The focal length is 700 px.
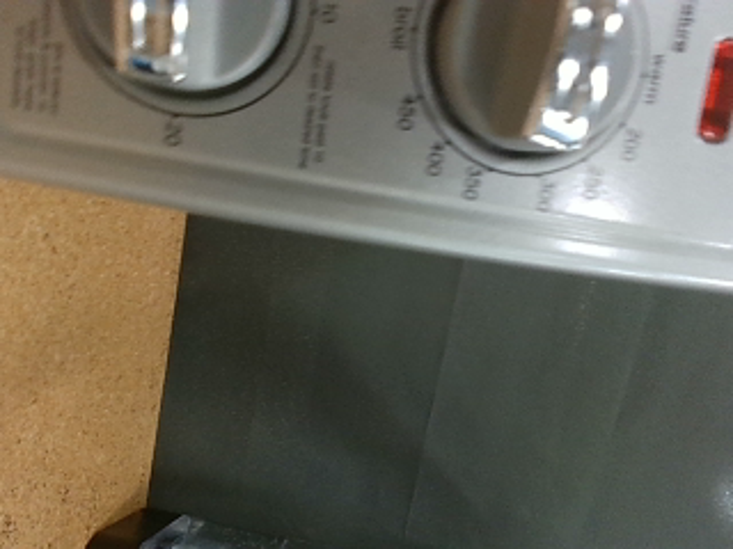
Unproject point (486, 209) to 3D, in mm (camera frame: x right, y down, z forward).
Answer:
(21, -12, 131)

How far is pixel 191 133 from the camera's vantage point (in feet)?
0.412

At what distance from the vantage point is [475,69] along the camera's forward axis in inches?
4.71

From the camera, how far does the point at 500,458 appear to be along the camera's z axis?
1.644 feet

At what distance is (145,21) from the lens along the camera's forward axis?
0.359ft

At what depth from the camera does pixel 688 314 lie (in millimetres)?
463

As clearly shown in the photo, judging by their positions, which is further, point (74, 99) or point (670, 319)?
point (670, 319)

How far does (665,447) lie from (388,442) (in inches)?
7.50

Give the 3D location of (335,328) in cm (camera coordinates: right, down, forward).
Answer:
(-3.0, 4.0, 49.5)

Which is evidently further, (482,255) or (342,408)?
(342,408)

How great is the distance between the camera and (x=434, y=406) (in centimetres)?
49.9

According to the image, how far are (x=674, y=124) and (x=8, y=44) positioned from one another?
122 mm

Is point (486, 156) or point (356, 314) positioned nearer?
point (486, 156)

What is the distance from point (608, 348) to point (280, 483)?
0.256 m

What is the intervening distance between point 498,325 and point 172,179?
37.8 centimetres

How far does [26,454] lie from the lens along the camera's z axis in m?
0.332

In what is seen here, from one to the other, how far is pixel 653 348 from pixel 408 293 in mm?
167

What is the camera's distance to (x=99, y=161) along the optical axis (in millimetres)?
126

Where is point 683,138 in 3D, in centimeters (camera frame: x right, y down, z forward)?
(5.8, -2.5, 13.5)

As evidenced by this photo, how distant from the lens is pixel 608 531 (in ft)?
1.642

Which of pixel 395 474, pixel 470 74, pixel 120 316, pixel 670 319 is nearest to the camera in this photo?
pixel 470 74

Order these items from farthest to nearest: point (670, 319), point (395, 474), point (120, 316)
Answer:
point (395, 474) → point (670, 319) → point (120, 316)

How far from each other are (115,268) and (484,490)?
0.298 m
